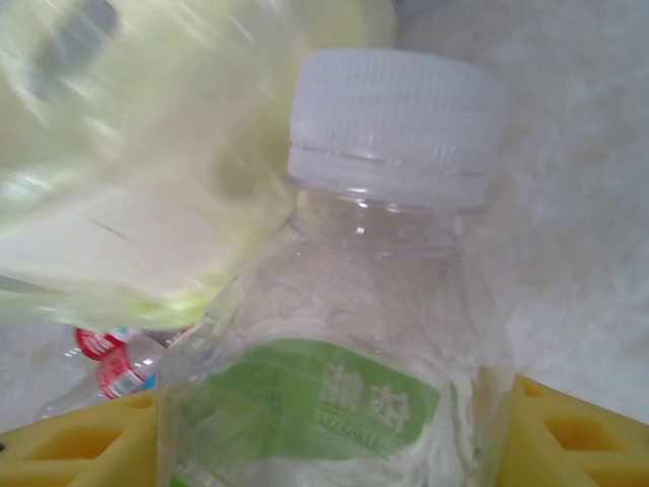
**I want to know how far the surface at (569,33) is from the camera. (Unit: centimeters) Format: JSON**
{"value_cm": 40.3}

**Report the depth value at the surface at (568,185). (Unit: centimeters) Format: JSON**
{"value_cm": 34.3}

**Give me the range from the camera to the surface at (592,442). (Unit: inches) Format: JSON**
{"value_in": 2.6}

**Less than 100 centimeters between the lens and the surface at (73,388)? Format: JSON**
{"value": true}

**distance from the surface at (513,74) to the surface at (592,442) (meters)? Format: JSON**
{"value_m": 0.437}

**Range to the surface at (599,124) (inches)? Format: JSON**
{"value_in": 13.8}

